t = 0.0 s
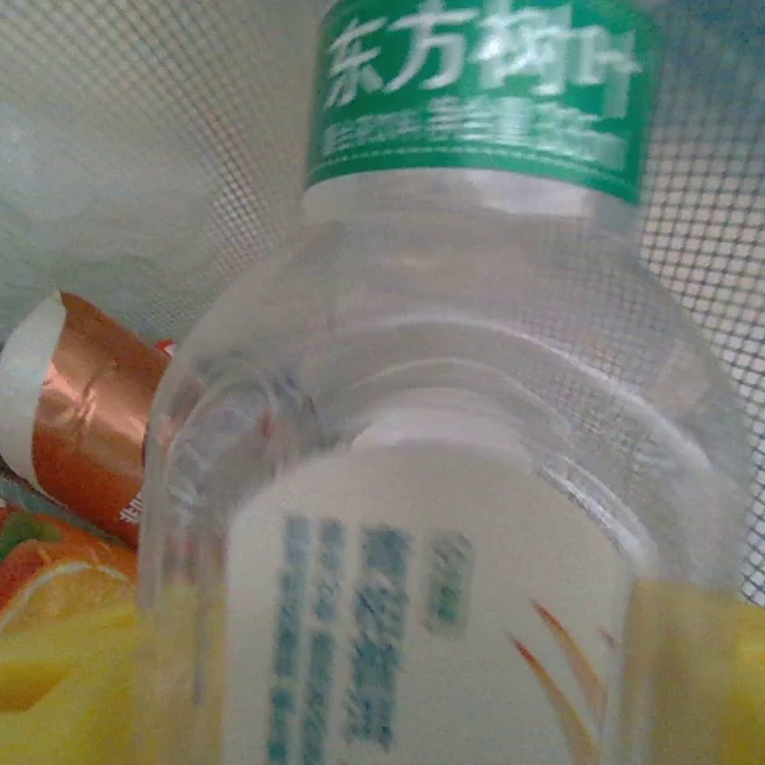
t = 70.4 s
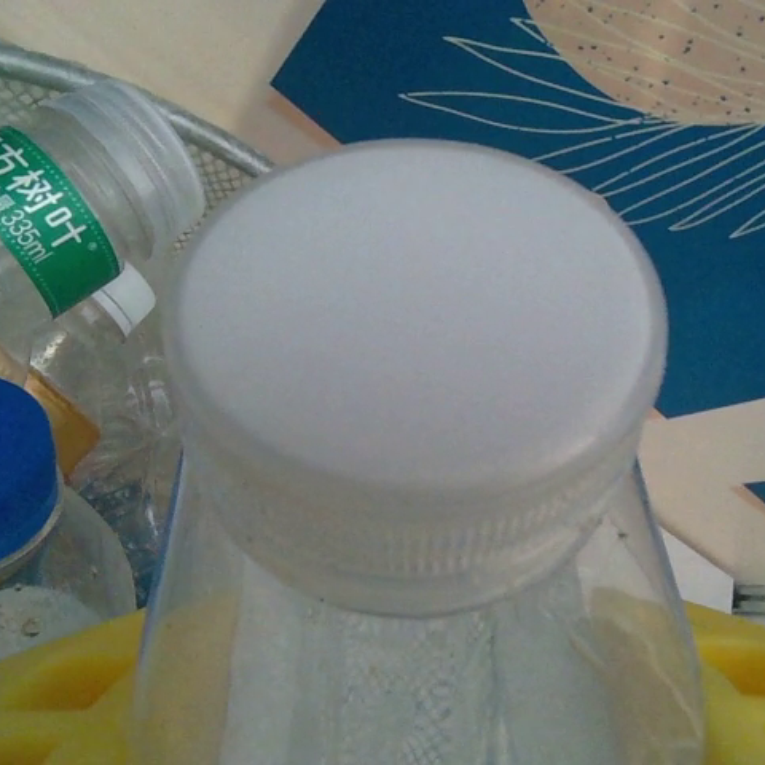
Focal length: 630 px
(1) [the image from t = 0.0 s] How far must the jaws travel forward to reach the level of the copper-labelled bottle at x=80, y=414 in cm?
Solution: 8.4 cm
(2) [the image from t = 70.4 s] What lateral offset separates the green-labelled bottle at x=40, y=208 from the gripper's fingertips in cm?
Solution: 7.9 cm to the left
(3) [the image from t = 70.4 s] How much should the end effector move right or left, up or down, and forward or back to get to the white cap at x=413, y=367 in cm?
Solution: 0.1 cm to the left, 4.8 cm up and 1.7 cm back
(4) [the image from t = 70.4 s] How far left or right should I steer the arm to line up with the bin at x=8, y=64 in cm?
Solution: 9.9 cm to the left
